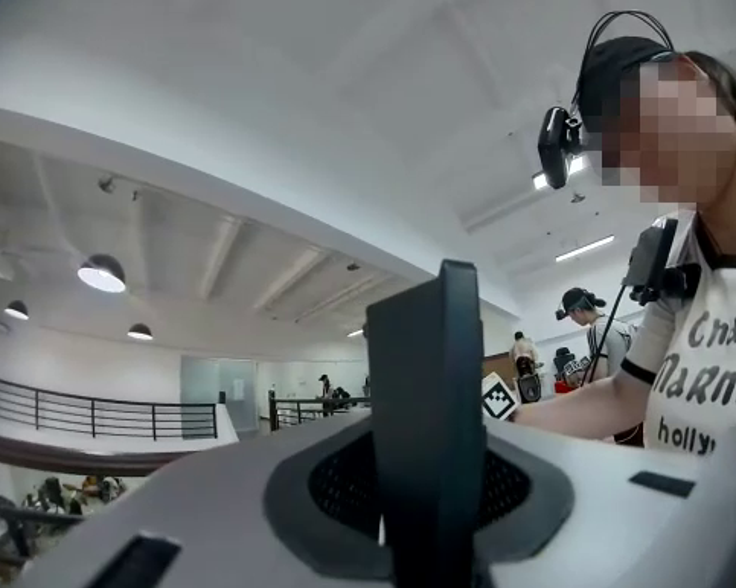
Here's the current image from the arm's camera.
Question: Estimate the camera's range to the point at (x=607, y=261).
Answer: 3.08 m.

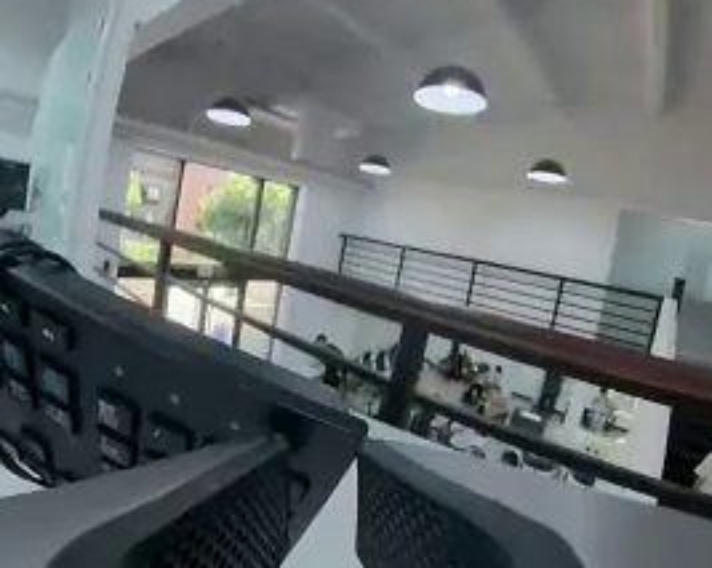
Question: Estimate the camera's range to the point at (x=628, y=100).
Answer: 4.00 m.

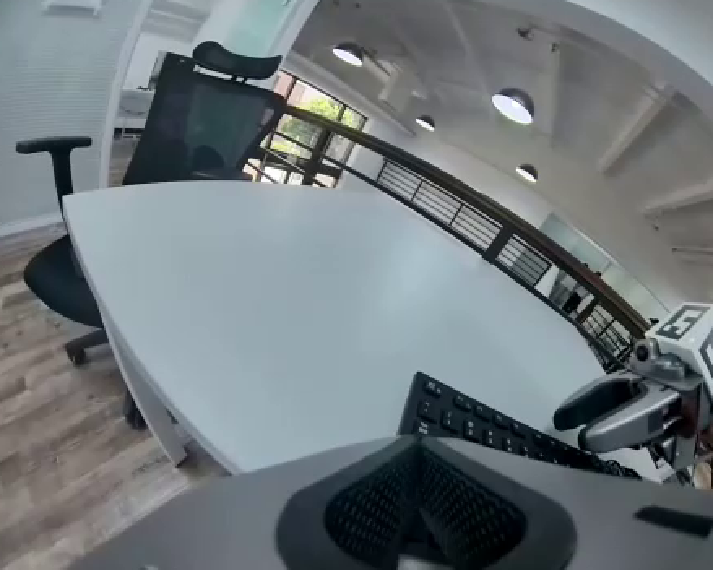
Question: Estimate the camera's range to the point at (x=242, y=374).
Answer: 0.14 m.

